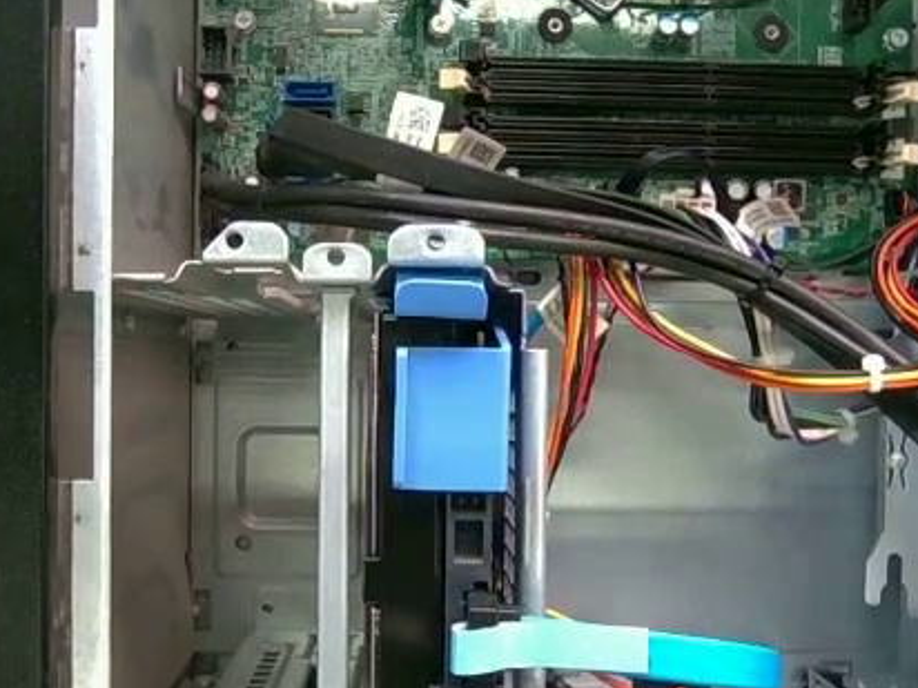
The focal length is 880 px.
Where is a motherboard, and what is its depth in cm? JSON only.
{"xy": [560, 7], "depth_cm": 30.0}
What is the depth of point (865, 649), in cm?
32.3
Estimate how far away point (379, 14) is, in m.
0.299
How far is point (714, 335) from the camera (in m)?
0.321
